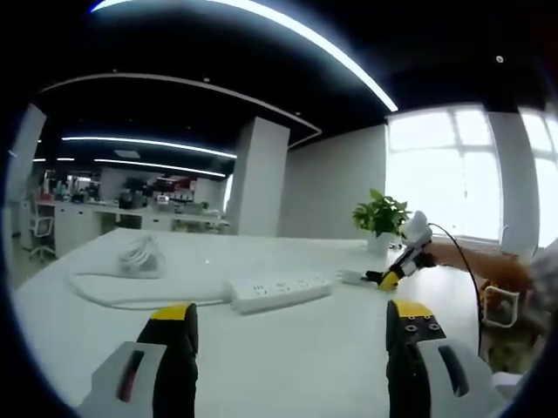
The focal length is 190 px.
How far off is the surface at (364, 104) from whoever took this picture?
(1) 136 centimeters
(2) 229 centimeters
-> (2) 229 centimeters
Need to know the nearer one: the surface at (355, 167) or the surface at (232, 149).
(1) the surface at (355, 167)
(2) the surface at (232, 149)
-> (1) the surface at (355, 167)
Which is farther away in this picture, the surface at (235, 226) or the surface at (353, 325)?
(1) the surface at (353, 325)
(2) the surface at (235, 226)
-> (2) the surface at (235, 226)
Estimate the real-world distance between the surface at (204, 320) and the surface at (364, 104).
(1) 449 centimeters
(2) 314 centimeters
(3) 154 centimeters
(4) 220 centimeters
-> (2) 314 centimeters
